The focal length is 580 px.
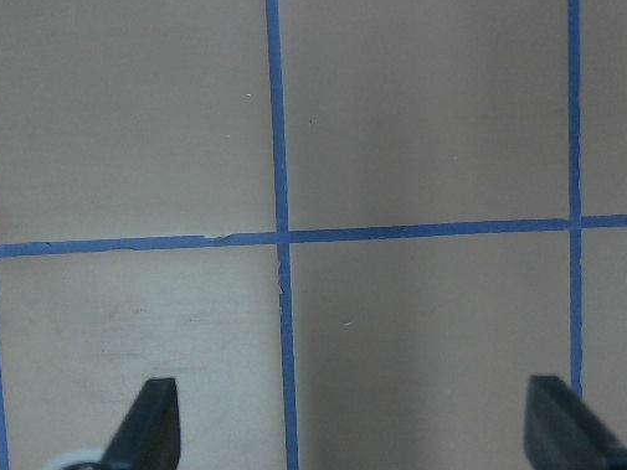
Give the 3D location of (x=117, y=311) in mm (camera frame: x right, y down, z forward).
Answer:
(-160, 63, 472)

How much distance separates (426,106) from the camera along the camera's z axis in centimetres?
47.0

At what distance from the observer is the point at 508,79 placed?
47.0cm

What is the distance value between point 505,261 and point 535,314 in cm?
5.1

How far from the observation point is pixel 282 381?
477 millimetres

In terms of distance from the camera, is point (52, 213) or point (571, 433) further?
point (52, 213)

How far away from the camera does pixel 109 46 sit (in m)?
0.463

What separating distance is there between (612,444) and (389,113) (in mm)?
386

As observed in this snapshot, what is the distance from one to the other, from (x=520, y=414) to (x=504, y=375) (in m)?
0.037

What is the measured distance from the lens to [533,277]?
477 millimetres

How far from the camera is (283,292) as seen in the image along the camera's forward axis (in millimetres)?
474

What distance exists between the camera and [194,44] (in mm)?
464

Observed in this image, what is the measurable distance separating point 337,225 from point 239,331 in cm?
11.9

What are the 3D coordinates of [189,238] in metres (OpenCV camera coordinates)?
(-0.101, 0.003, 0.470)

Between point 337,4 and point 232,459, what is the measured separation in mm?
381

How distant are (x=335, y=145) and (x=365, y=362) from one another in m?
0.180

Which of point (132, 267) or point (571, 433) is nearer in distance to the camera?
point (571, 433)

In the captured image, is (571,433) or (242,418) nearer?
(571,433)

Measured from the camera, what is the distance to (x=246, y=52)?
1.526ft

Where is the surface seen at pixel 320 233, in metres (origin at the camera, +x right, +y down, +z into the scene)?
(0.006, -0.001, 0.473)

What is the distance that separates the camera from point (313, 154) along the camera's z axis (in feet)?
1.541
